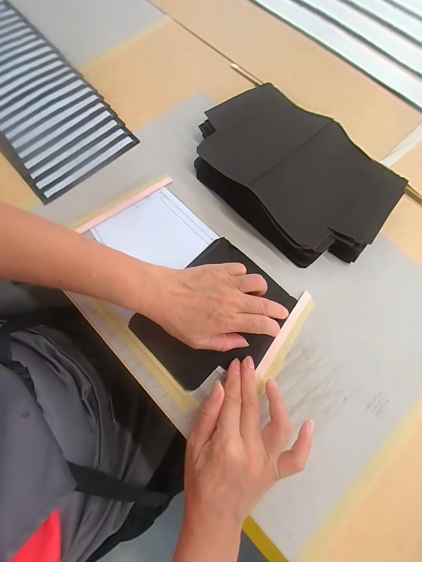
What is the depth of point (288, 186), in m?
0.32
